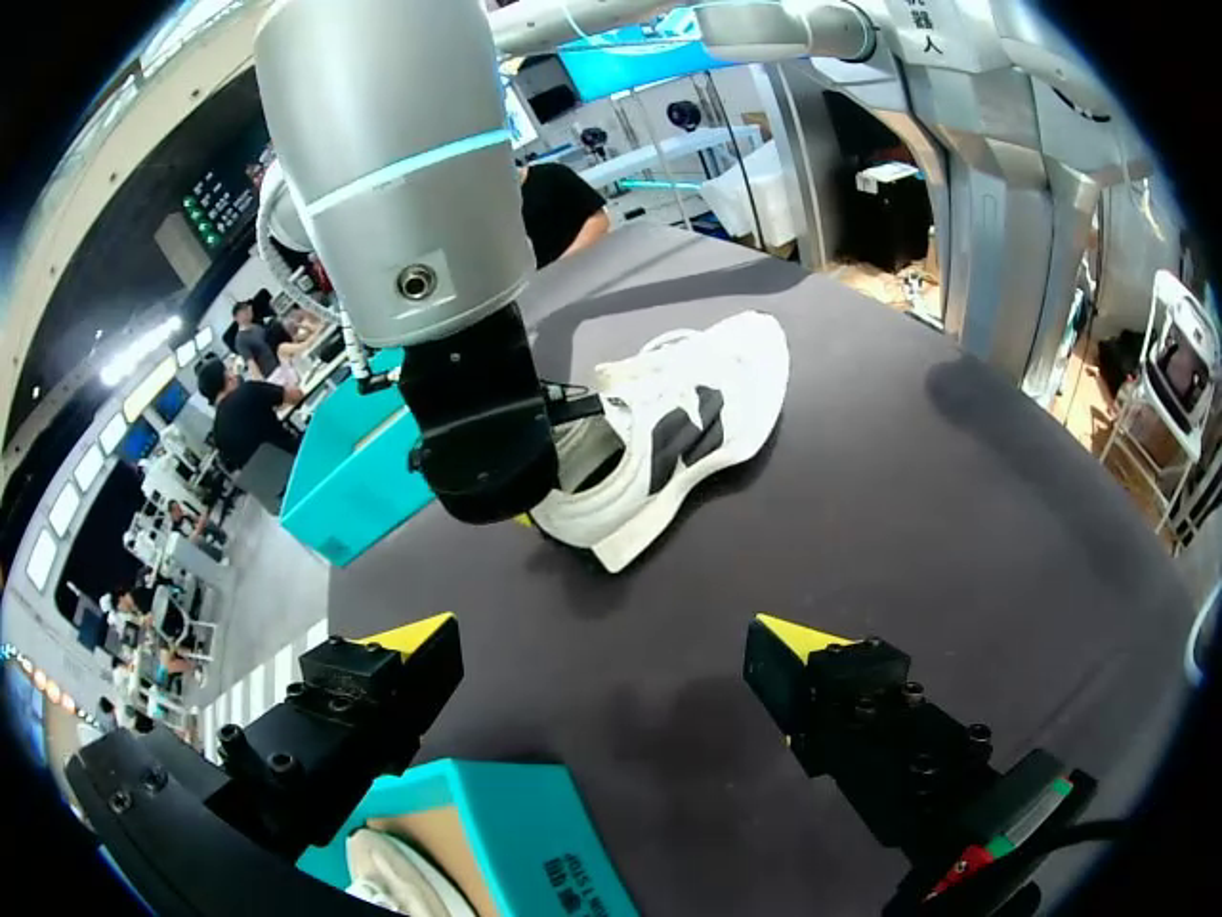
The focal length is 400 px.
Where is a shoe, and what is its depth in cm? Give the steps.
Pixel: (694, 402)
Opposite edges: (607, 365), (704, 478)
Size in the image = √((704 - 607)² + (478 - 365)²) = 149 px
True size ≈ 12.3 cm
Depth = focal length × true size / size in the image = 400 × 12.3 / 149 = 33.0 cm
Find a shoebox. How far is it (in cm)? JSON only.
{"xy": [354, 491], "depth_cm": 49.2}
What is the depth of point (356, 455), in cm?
46.1
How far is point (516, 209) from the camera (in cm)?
14.1
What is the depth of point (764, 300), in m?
0.555
